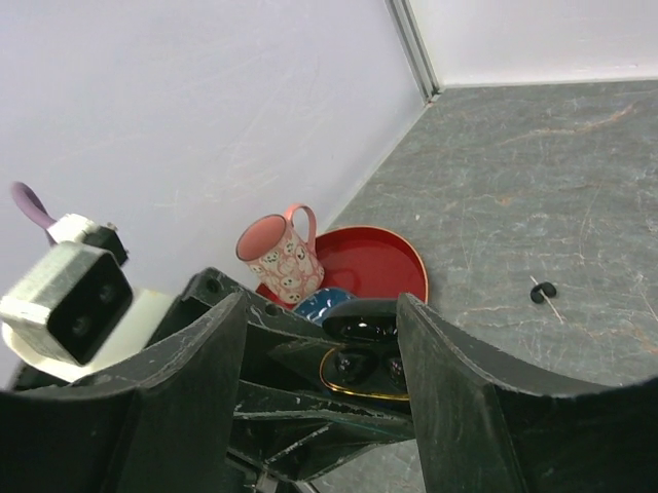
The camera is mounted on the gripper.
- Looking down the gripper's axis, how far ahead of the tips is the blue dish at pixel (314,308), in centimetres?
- roughly 21.9 cm
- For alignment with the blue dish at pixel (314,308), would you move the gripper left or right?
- left
